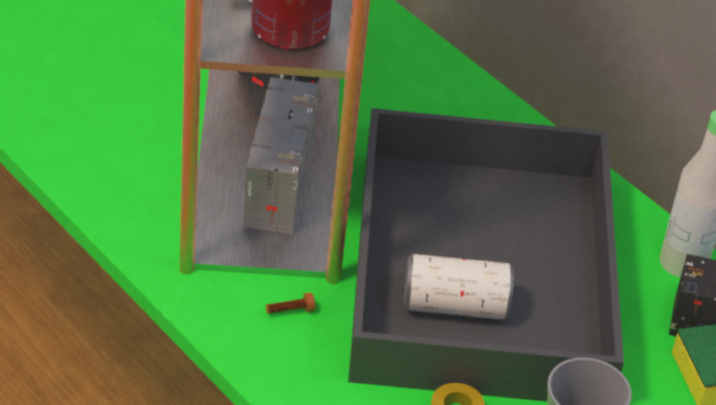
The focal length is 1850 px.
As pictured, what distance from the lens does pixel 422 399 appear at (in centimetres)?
207.4

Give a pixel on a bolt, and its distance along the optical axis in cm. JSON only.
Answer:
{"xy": [293, 305], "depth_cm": 214.6}

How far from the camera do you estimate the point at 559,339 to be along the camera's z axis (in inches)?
84.90

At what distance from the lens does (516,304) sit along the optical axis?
2.194 m

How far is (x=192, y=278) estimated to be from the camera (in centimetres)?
218.6

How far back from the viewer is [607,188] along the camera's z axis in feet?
7.390

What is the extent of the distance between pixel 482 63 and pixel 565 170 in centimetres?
57.6

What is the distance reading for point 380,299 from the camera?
2181 millimetres

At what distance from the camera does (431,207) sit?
7.572ft

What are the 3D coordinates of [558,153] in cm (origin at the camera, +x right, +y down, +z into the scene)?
(25.5, -6.3, 235.1)

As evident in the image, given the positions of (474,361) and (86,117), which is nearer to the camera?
(474,361)

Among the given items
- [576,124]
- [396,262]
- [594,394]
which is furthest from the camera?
[576,124]

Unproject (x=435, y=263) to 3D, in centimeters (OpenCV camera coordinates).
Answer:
(8.9, 7.1, 213.9)

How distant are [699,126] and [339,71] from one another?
766 millimetres

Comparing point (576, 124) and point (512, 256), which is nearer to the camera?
point (512, 256)

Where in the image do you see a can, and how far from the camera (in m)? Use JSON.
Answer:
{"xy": [458, 287], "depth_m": 2.127}

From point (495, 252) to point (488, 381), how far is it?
0.235m

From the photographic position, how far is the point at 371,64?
8.261ft

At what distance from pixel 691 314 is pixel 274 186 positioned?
0.511 meters
